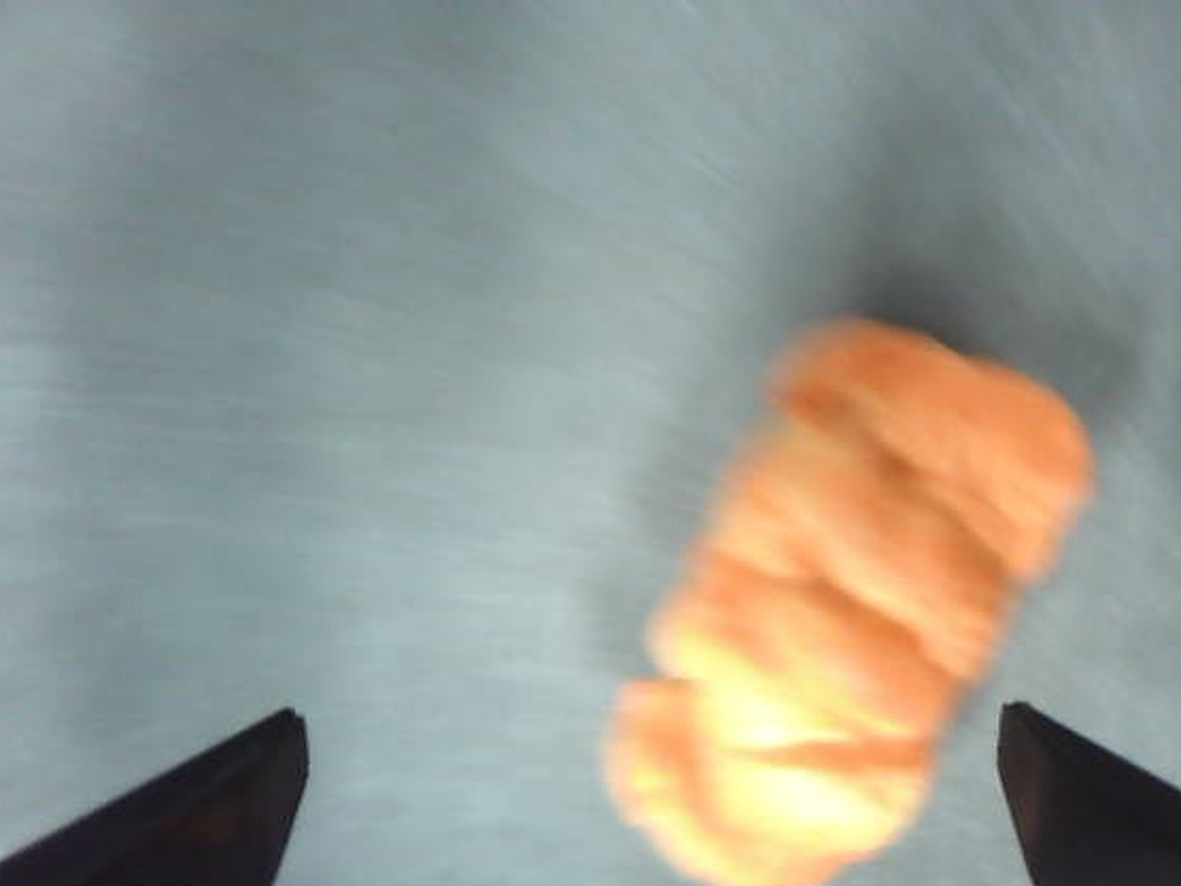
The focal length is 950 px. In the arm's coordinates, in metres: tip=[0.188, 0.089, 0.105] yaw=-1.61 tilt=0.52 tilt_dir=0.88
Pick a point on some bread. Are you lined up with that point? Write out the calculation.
Bread: pixel (837, 606)
Where the gripper would land: (771, 661)
Offset right in the image ≈ 0.011 m
Offset up in the image ≈ 0.010 m
Image right, in the arm's axes = (cos(yaw), sin(yaw)) = (cos(-1.61), sin(-1.61)) = (-0.039, -0.999)
Image up, in the arm's axes = (-sin(yaw), cos(yaw)) = (0.999, -0.039)
Move = offset right × image right + offset up × image up = 0.011 × (-0.039, -0.999) + 0.010 × (0.999, -0.039) = (0.010, -0.011) m
Goal = tip + move = (0.188, 0.089) + (0.010, -0.011) = (0.198, 0.078) m
Distance to move = √(0.010² + (-0.011)²) = 0.015 m
Lined up (within 0.02 m)? 0.015 < 0.02, so yes
